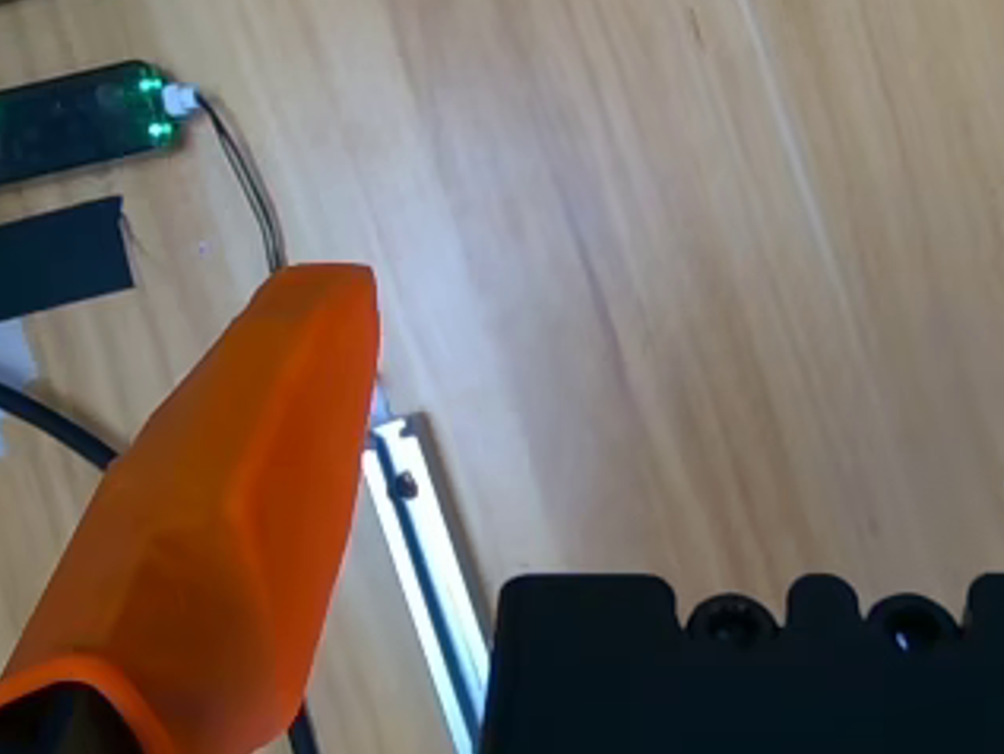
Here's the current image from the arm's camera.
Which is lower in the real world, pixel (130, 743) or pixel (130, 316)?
pixel (130, 316)
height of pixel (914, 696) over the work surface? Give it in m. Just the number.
0.252
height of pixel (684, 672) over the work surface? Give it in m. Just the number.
0.251
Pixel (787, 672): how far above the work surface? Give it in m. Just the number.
0.251
